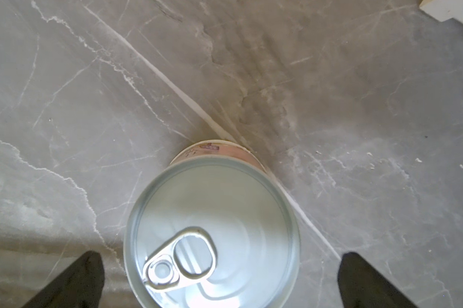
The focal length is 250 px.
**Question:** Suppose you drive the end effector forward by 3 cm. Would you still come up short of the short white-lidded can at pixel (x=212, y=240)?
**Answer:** No.

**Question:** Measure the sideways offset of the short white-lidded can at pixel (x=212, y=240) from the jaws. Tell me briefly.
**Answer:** Estimate: 0.2 cm left.

